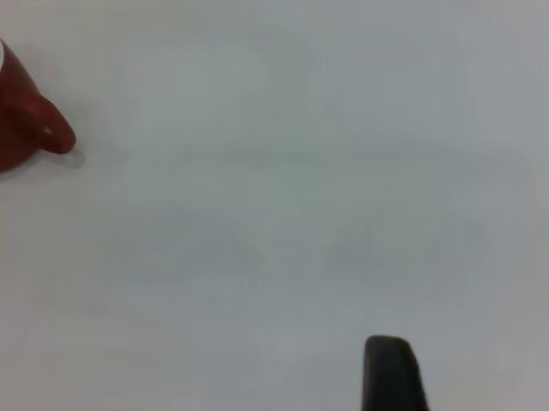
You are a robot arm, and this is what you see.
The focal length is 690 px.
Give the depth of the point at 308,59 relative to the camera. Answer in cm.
The point at 308,59 sits about 60.7 centimetres away.
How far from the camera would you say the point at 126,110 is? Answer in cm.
Approximately 57.8 centimetres.
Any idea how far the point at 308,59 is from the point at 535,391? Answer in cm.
32.2 centimetres or so.
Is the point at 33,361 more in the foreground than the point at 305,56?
Yes.
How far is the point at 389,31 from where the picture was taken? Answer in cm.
Its depth is about 62.3 centimetres.
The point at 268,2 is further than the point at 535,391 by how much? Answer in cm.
by 17.0 centimetres
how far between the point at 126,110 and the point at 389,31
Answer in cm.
It's about 24.4 centimetres.
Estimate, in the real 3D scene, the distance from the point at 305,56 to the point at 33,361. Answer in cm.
About 33.3 centimetres.
